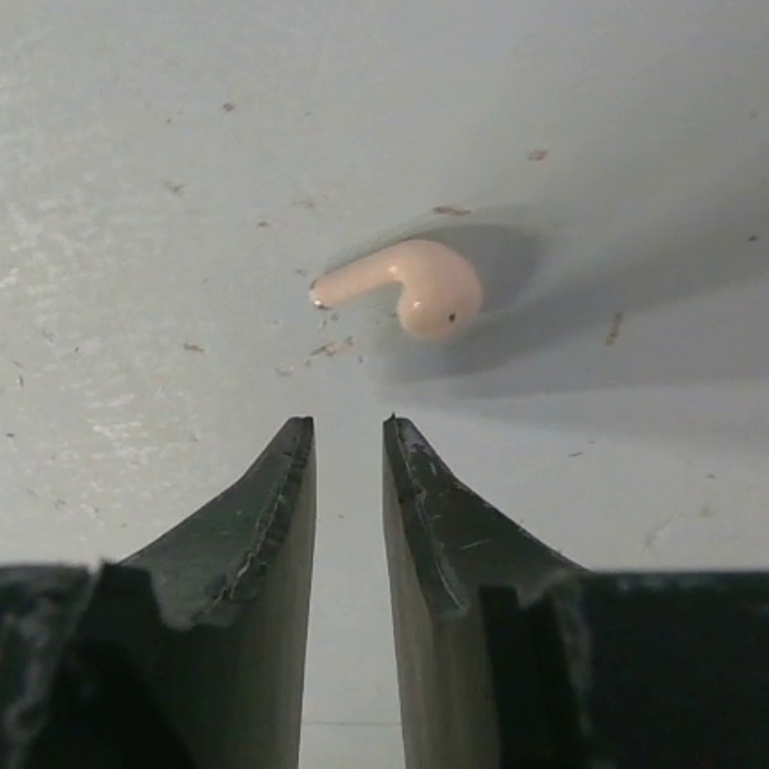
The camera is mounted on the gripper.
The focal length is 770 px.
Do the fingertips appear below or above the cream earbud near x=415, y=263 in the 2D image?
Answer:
Below.
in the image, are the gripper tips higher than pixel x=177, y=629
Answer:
Yes.
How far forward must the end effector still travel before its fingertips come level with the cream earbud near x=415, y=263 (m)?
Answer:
0.018 meters.
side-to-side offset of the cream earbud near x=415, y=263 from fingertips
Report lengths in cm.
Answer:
Right: 1.2 centimeters.
